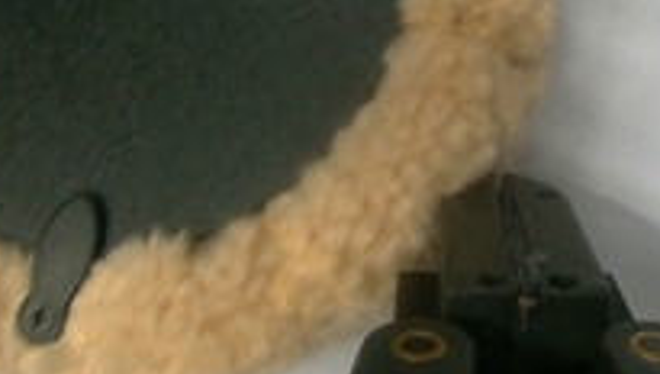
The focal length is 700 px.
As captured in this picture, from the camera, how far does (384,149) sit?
0.105 meters

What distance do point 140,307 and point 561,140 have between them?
75 millimetres

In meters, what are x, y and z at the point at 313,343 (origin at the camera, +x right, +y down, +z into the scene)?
(-0.002, 0.024, 0.107)

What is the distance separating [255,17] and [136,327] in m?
0.056

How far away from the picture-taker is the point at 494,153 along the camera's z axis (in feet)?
0.336

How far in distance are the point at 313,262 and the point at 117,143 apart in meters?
0.046

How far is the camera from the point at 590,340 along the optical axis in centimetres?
7.4

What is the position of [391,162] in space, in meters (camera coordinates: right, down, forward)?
(0.009, -0.004, 0.104)

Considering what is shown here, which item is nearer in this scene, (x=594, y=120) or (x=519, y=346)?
(x=519, y=346)

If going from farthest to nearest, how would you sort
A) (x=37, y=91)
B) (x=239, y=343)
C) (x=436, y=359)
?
(x=37, y=91)
(x=239, y=343)
(x=436, y=359)

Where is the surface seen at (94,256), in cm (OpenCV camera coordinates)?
(-3.9, 1.2, 12.3)

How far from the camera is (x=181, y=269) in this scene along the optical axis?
11.5cm

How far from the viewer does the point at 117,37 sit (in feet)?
0.437

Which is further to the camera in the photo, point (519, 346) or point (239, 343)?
point (239, 343)

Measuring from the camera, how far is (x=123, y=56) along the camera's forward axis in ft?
0.433

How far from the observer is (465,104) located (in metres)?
0.102

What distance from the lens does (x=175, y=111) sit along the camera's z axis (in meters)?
0.127

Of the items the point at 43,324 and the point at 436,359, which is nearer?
the point at 436,359

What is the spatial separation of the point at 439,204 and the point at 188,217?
4.5cm

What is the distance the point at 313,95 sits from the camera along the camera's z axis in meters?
0.121

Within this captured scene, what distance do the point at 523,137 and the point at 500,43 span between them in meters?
0.015

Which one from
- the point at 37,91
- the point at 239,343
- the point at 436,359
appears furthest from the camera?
the point at 37,91
